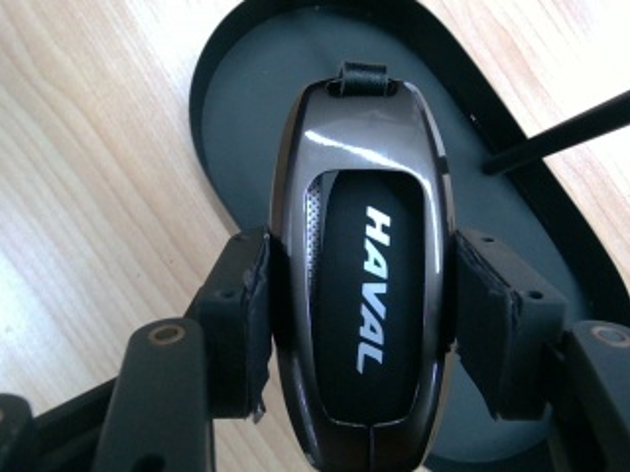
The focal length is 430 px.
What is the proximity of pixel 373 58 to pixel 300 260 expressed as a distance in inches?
8.10

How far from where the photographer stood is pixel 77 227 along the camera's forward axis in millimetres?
232

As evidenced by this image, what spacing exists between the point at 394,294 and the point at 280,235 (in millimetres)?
26

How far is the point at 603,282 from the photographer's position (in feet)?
0.771

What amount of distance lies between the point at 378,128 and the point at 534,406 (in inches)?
2.28

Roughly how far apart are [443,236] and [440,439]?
198 mm

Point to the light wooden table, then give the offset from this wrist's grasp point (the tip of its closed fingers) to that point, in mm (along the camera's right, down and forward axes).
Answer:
[34,168], offset (-163, -43, 121)

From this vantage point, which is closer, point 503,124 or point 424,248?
point 424,248

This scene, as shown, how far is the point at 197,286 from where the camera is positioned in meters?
0.235

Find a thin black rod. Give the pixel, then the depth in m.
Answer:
(617, 105), 0.148 m

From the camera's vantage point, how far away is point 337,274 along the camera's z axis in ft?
0.278

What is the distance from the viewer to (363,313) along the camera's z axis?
8.4 centimetres

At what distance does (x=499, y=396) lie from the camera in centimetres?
7.2

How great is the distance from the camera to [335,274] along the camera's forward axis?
0.085m

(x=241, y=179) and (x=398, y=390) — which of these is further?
(x=241, y=179)

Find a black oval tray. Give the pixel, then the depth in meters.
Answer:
(233, 109), 0.245 meters

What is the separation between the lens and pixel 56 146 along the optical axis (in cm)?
23.5

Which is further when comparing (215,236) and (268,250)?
(215,236)

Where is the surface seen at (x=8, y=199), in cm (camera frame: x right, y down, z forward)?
(-16.3, -2.0, 23.1)

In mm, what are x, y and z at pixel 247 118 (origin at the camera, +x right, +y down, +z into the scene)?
(-39, -67, 245)
